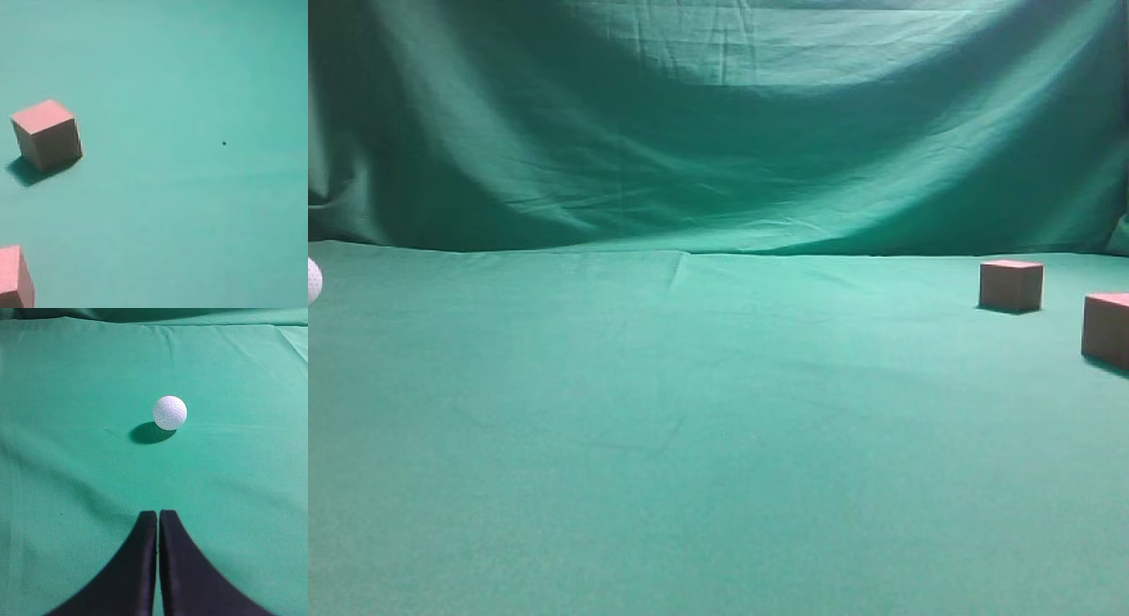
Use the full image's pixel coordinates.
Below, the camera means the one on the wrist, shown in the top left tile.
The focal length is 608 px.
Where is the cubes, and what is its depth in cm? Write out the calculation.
Pixel: (45, 134)
Edges: (37, 103), (59, 168)
Span in pixels = sqrt((59 - 37)**2 + (168 - 103)**2) = 69 px
Real span ~ 4.5 cm
Depth = focal length * real span / span in pixels = 608 * 4.5 / 69 = 39.7 cm
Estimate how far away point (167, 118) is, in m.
0.44
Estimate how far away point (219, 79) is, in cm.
48.2
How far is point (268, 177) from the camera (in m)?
0.38
